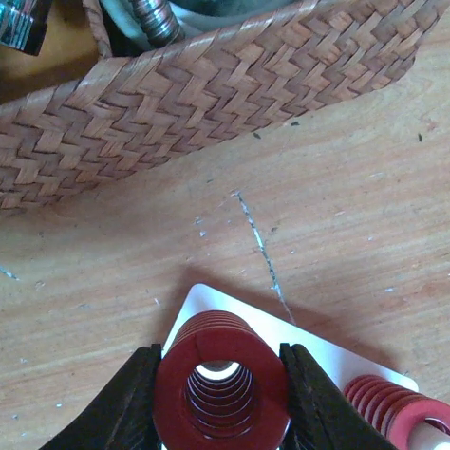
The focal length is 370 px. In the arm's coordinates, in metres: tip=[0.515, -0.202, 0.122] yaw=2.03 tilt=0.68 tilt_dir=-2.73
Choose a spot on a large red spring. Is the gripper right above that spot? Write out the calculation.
Large red spring: pixel (211, 412)
Spot straight below the gripper: (221, 362)
Offset right in the picture ~ -0.003 m
Offset up in the picture ~ -0.013 m
Picture right, in the arm's axes = (cos(yaw), sin(yaw)) = (cos(2.03), sin(2.03)) = (-0.443, 0.896)
Picture up, in the arm's axes = (-sin(yaw), cos(yaw)) = (-0.896, -0.443)
Move = offset right * picture right + offset up * picture up = -0.003 * (-0.443, 0.896) + (-0.013) * (-0.896, -0.443) = (0.013, 0.003) m
Target = tip + move = (0.515, -0.202) + (0.013, 0.003) = (0.528, -0.199) m
Distance to move = sqrt(0.013**2 + 0.003**2) = 0.013 m
Lined up (within 0.02 m)? 0.013 < 0.02, so yes
